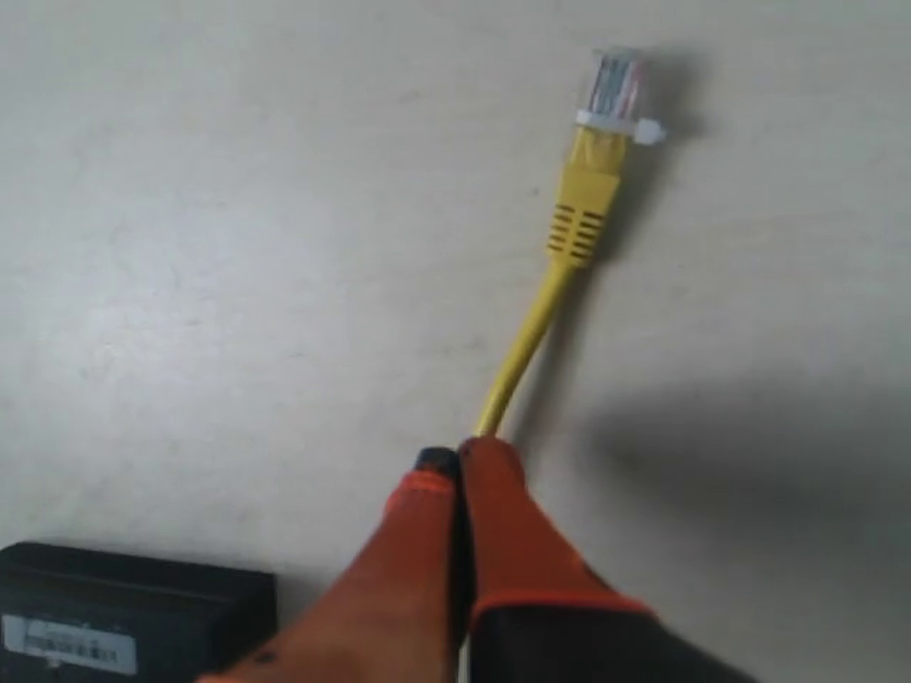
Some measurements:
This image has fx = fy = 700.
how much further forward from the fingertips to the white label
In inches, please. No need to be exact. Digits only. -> 1
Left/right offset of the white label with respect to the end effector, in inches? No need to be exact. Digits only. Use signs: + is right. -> -3
